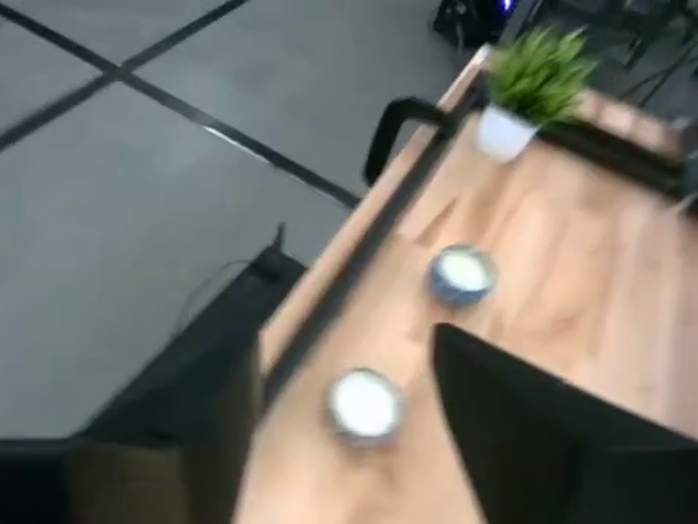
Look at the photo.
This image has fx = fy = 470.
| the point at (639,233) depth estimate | 64 cm. |
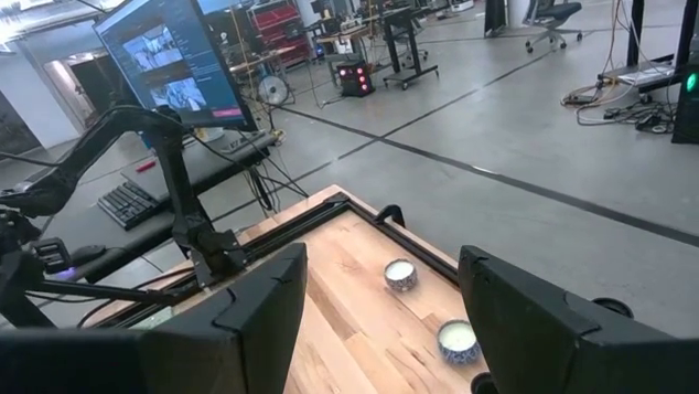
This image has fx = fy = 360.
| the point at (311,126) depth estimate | 475 cm. |
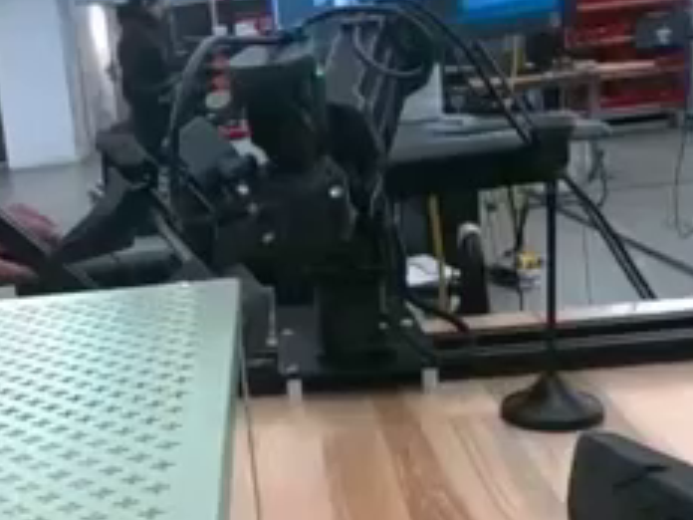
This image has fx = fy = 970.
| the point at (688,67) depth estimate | 539 cm. |
